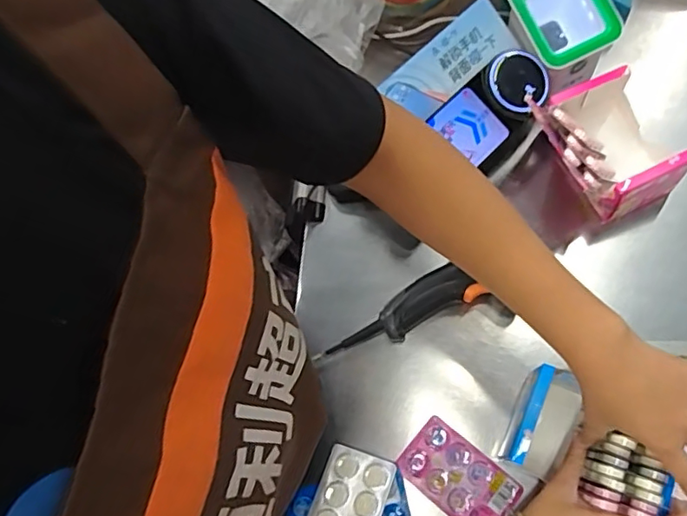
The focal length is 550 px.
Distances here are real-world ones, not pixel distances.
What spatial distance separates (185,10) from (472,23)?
0.41 meters

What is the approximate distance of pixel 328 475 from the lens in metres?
0.52

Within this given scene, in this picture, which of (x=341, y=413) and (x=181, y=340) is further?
(x=341, y=413)

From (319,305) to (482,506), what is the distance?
26.1cm

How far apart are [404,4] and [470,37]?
0.09 meters

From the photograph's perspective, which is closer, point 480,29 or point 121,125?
point 121,125

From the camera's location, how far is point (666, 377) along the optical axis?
0.36 m

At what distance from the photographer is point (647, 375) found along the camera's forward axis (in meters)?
0.35

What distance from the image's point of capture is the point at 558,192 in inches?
24.23

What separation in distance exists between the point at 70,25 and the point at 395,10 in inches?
19.10

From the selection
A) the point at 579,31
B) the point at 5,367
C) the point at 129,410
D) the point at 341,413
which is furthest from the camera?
the point at 579,31

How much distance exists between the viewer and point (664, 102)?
63.0cm

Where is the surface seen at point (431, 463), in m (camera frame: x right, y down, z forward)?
(0.084, 0.194, 0.509)

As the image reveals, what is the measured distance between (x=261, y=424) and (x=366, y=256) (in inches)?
11.44

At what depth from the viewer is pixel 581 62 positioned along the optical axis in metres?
0.60

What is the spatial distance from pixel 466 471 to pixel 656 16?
606 mm

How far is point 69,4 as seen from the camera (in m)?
0.24

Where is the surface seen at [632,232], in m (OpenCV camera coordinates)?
(0.326, -0.029, 0.585)

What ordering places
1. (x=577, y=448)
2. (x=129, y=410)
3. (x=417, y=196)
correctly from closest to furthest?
(x=129, y=410), (x=417, y=196), (x=577, y=448)

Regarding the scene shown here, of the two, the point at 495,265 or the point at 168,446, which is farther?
the point at 495,265

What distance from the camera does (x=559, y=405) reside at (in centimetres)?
51.8

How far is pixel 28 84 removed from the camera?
22.3cm

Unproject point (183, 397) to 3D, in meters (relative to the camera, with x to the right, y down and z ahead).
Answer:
(-0.076, 0.068, 0.281)
